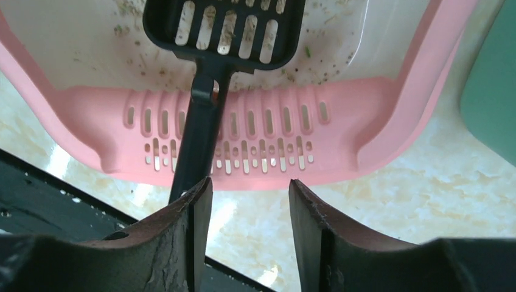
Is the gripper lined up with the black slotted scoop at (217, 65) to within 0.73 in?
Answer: No.
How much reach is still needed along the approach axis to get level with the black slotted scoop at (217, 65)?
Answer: About 6.2 cm along the axis.
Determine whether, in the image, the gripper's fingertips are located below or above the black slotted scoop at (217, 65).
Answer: In the image, the gripper's fingertips are below the black slotted scoop at (217, 65).
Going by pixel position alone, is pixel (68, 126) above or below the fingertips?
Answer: Pixel (68, 126) appears above the fingertips in the image.
